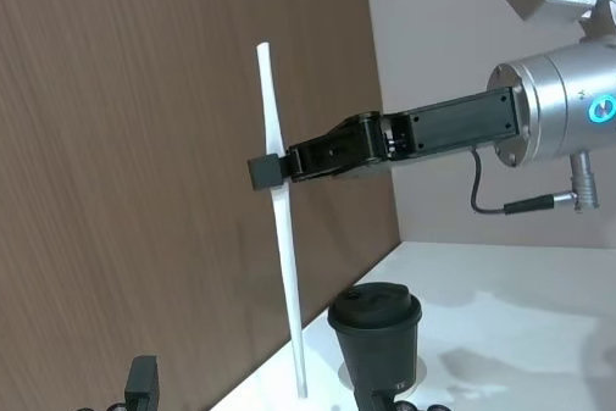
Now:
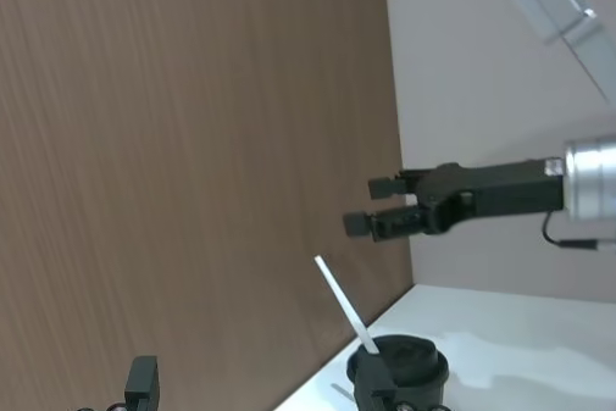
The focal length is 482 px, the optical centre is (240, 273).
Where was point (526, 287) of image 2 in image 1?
[507, 237]
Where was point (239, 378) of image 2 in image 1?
[229, 332]
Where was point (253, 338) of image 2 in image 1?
[240, 294]
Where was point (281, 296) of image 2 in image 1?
[266, 254]
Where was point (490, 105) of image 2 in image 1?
[467, 59]
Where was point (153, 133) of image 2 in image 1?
[132, 99]
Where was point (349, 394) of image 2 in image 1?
[335, 344]
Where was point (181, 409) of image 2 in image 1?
[174, 361]
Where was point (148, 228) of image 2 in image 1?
[133, 191]
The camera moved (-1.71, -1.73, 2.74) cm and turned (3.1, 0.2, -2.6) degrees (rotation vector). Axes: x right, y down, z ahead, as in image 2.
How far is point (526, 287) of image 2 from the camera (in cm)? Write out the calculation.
Match in image 1: (507, 237)
Lens distortion: small
Without the rotation = (507, 237) rotated by (-3.1, -0.2, 2.6) degrees = (505, 275)
Parallax in x = 505 - 526 = -21 px
Pixels from centre = 505 - 240 = 265 px
Depth = (focal length * move right - pixels from centre * move ahead) / parallax = (482 * (-1.71) - 265 * 2.74) / (-21) = (-824.22 - 726.1) / (-21) = -1550.32 / (-21) = 73.8 cm
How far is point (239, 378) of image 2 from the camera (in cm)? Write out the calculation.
Match in image 1: (229, 332)
Lens distortion: small
Without the rotation = (229, 332) rotated by (-3.1, -0.2, 2.6) degrees = (224, 358)
Parallax in y = 358 - 378 = -20 px
Pixels from centre = 358 - 273 = 85 px
Depth = (focal length * move down - pixels from centre * move ahead) / parallax = (482 * (-1.73) - 85 * 2.74) / (-20) = (-833.86 - 232.9) / (-20) = -1066.76 / (-20) = 53.3 cm
